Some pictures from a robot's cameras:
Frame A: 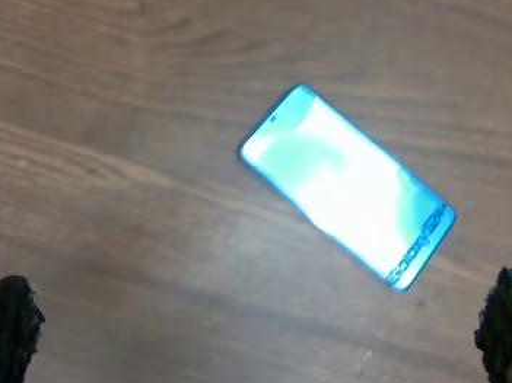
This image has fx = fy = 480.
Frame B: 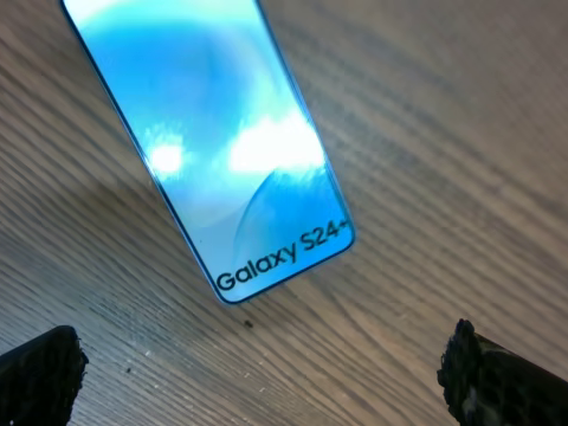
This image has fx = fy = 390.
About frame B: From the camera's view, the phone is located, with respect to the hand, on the left.
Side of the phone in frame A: right.
